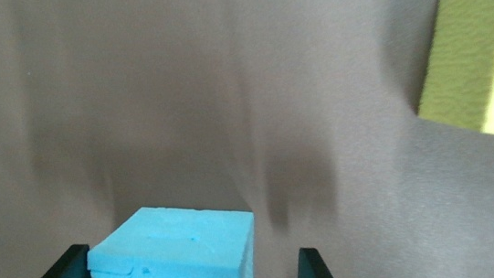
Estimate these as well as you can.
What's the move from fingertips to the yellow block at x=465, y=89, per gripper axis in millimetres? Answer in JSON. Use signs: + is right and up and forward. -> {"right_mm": 94, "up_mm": 80, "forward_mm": -39}
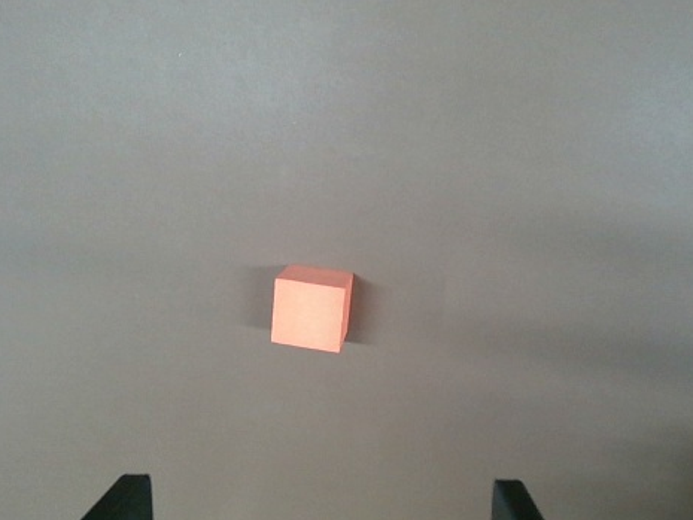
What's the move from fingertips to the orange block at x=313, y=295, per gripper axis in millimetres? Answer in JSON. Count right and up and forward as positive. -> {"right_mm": -30, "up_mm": 28, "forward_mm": 341}
